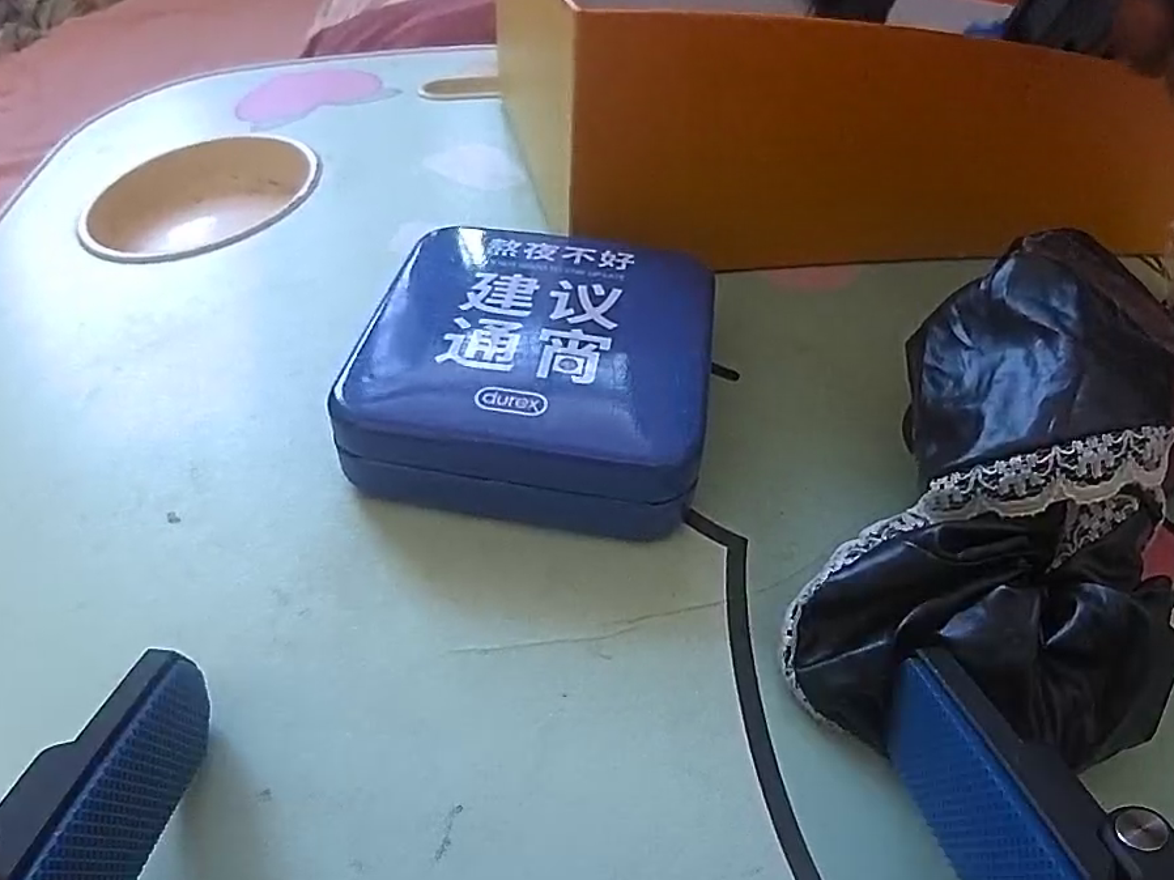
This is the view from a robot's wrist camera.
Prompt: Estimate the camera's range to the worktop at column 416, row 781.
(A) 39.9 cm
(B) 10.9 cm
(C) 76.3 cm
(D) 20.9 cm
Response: (B) 10.9 cm

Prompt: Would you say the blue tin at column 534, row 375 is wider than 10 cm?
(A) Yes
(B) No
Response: (B) No

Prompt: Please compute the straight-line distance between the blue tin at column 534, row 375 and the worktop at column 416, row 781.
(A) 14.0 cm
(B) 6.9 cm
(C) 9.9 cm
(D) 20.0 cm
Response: (B) 6.9 cm

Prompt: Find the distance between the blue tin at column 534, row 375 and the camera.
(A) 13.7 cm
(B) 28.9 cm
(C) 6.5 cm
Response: (A) 13.7 cm

